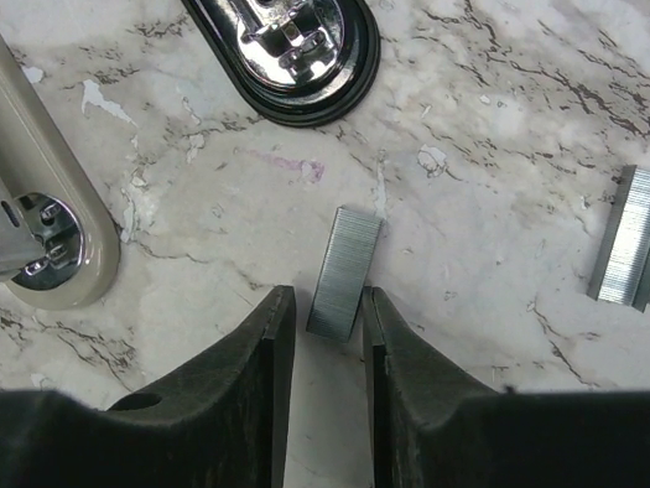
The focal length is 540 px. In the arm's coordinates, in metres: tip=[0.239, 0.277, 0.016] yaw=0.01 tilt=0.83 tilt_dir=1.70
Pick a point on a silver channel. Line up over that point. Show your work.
Silver channel: pixel (646, 191)
Where the gripper would land: (333, 296)
Gap right in the image: about 0.082 m
Gap up in the image: about 0.029 m
Image right, in the arm's axes = (cos(yaw), sin(yaw)) = (cos(0.01), sin(0.01)) = (1.000, 0.010)
Image up, in the arm's axes = (-sin(yaw), cos(yaw)) = (-0.010, 1.000)
Move = gap right * image right + gap up * image up = 0.082 * (1.000, 0.010) + 0.029 * (-0.010, 1.000) = (0.082, 0.030) m
New position = tip + move = (0.239, 0.277) + (0.082, 0.030) = (0.321, 0.307) m
Length of the move = sqrt(0.082^2 + 0.030^2) = 0.087 m
Lined up before the move (within 0.02 m)? 0.087 >= 0.02, so no
